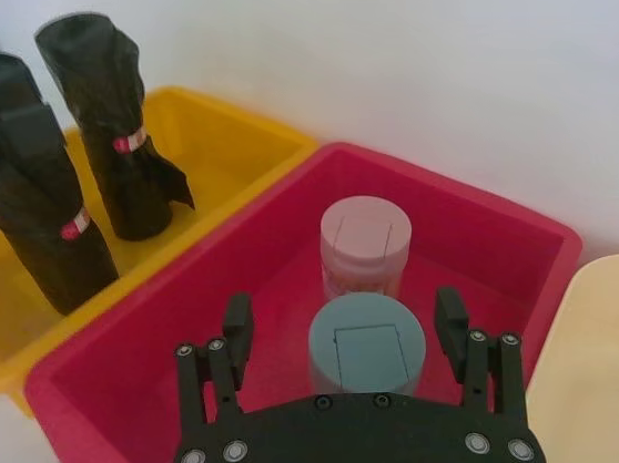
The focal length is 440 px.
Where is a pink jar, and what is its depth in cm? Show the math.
Pixel: (365, 243)
Endpoints: (319, 247), (409, 244)
Apparent size = √((409 − 319)² + (247 − 244)²) = 90 px
Real size ≈ 4.7 cm
Distance from the camera = focal length × real size / apparent size = 440 × 4.7 / 90 = 23.0 cm
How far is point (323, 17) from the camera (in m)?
0.292
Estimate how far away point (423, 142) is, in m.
0.297
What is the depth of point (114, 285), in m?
0.218
